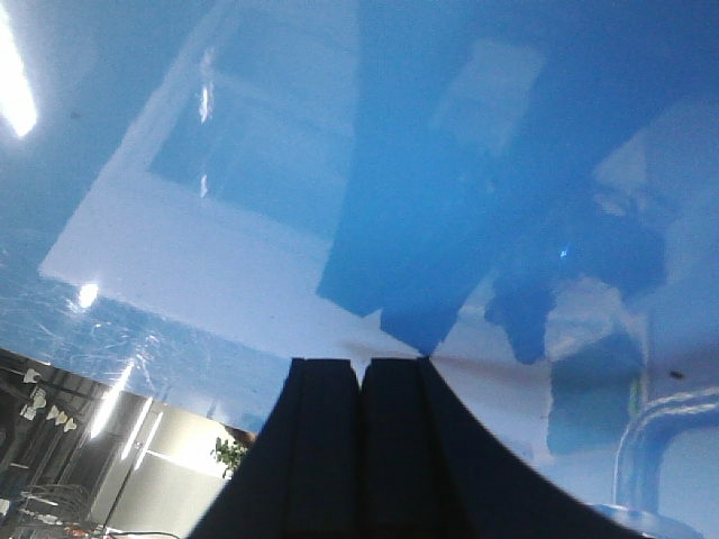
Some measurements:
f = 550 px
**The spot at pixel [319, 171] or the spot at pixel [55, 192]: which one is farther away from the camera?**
The spot at pixel [55, 192], it's more distant.

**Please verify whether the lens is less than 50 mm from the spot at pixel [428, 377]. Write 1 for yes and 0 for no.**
0

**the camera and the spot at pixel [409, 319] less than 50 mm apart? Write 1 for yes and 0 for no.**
0

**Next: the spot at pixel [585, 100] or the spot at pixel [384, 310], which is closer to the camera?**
Pretty sure it's the spot at pixel [585, 100].

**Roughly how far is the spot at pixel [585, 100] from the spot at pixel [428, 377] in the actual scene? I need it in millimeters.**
Around 58 mm.

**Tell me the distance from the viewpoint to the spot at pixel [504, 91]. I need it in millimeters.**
It's about 63 mm away.

